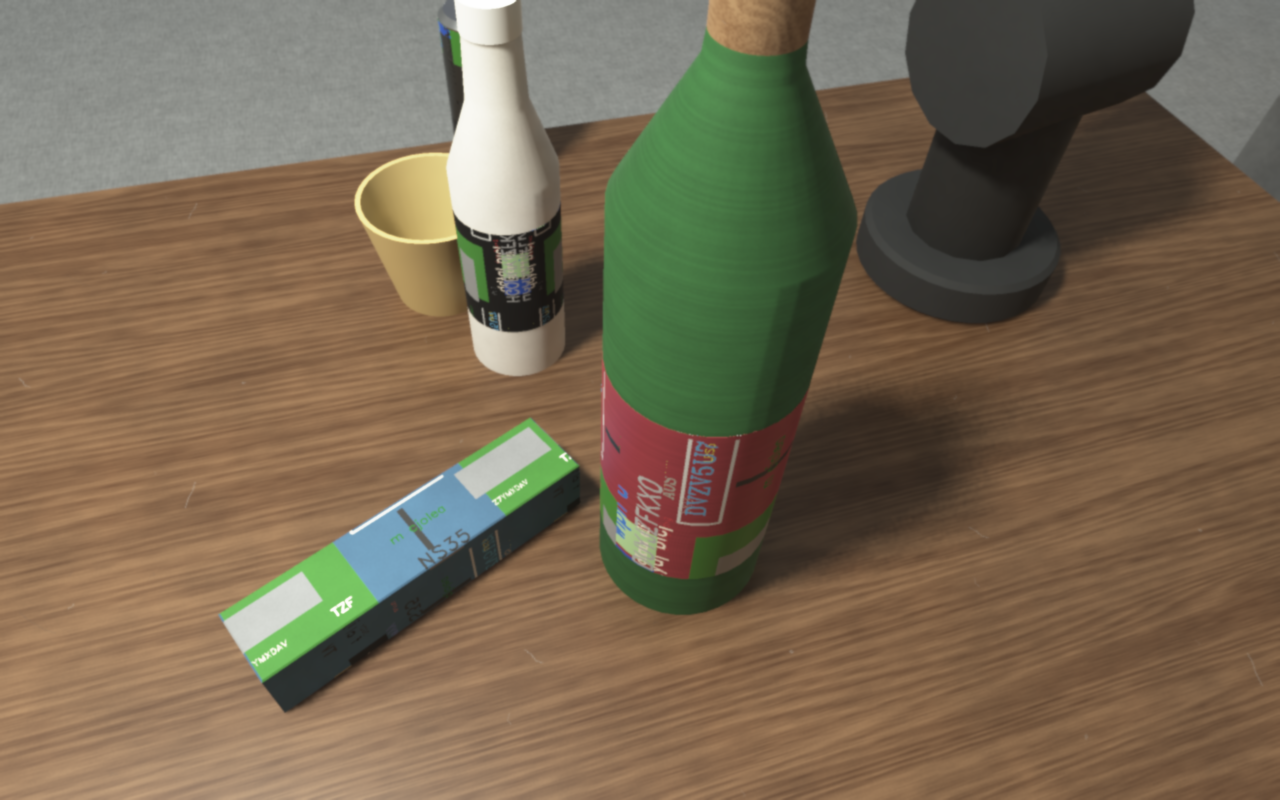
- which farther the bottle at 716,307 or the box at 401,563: the box
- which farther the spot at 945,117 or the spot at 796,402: the spot at 945,117
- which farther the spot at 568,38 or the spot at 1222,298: the spot at 568,38
